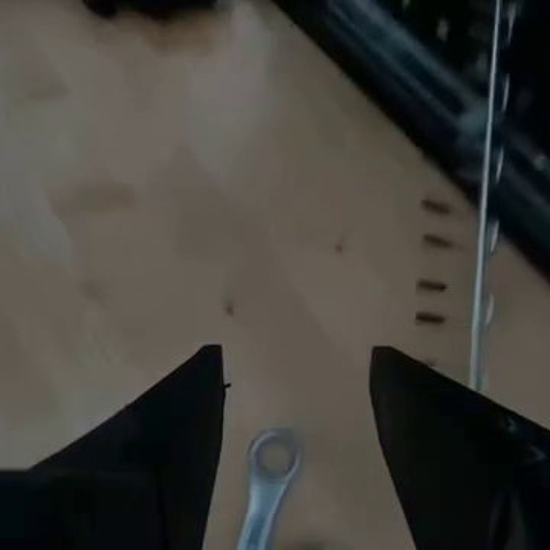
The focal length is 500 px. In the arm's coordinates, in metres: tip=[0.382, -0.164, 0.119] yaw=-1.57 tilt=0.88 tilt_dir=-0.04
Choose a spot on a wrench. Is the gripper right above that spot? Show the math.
Wrench: pixel (268, 483)
Where the gripper would land: (256, 461)
Offset right in the image ≈ 0.006 m
Offset up in the image ≈ -0.009 m
Image right, in the arm's axes = (cos(yaw), sin(yaw)) = (cos(-1.57), sin(-1.57)) = (0.001, -1.000)
Image up, in the arm's axes = (-sin(yaw), cos(yaw)) = (1.000, 0.001)
Move = offset right × image right + offset up × image up = 0.006 × (0.001, -1.000) + (-0.009) × (1.000, 0.001) = (-0.009, -0.006) m
New position = tip + move = (0.382, -0.164) + (-0.009, -0.006) = (0.373, -0.170) m
Length of the move = √((-0.009)² + (-0.006)²) = 0.011 m
Lined up (within 0.02 m)? 0.011 < 0.02, so yes
